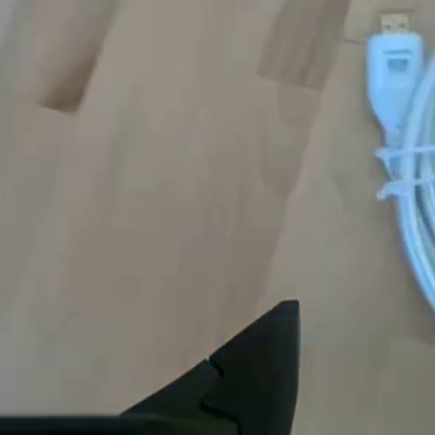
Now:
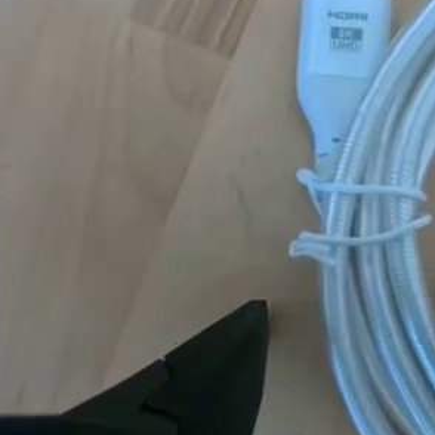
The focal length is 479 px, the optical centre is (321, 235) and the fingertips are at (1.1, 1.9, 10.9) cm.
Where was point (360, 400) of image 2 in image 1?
[433, 285]
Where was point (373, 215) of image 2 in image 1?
[428, 165]
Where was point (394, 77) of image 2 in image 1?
[433, 77]
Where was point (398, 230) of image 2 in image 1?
out of view
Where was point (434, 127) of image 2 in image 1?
out of view
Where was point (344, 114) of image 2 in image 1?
[401, 111]
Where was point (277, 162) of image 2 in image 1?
[360, 152]
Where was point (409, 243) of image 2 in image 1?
out of view
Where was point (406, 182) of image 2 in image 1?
out of view
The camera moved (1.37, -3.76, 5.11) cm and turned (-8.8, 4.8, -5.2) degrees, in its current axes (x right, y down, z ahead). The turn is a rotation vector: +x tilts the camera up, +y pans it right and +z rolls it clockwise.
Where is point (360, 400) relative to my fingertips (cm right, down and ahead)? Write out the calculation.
Match in image 1: (433, 285)
Lens distortion: small
With the camera's turn undone = (433, 285) rotated by (8.8, -4.8, 5.2) degrees = (389, 219)
Parallax in y = 219 - 400 = -181 px
Pixels from centre = 219 - 235 = -16 px
Depth = (focal length * move down - pixels from centre * move ahead) / parallax = (479 * (-3.76) - (-16) * 5.11) / (-181) = (-1801.04 - (-81.76)) / (-181) = -1719.28 / (-181) = 9.5 cm
Right of the camera = (x - centre x) * depth / focal length = (360 - 321) * 9.5 / 479 = 0.8 cm
Down from the camera = (y - centre y) * depth / focal length = (400 - 235) * 9.5 / 479 = 3.3 cm
Offset = (right, down, depth) - fingertips = (0.8, 3.3, 9.5) - (1.1, 1.9, 10.9) = (-0.3, 1.4, -1.4) cm
Between the fingers? yes
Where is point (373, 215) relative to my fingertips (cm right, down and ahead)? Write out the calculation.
Match in image 1: (428, 165)
Lens distortion: small
With the camera's turn undone = (428, 165) rotated by (8.8, -4.8, 5.2) degrees = (399, 98)
Parallax in y = 98 - 215 = -117 px
Pixels from centre = 98 - 235 = -137 px
Depth = (focal length * move down - pixels from centre * move ahead) / parallax = (479 * (-3.76) - (-137) * 5.11) / (-117) = (-1801.04 - (-700.07)) / (-117) = -1100.97 / (-117) = 9.4 cm
Right of the camera = (x - centre x) * depth / focal length = (373 - 321) * 9.4 / 479 = 1.0 cm
Down from the camera = (y - centre y) * depth / focal length = (215 - 235) * 9.4 / 479 = -0.4 cm
Offset = (right, down, depth) - fingertips = (1.0, -0.4, 9.4) - (1.1, 1.9, 10.9) = (-0.1, -2.3, -1.5) cm
Between the fingers? no
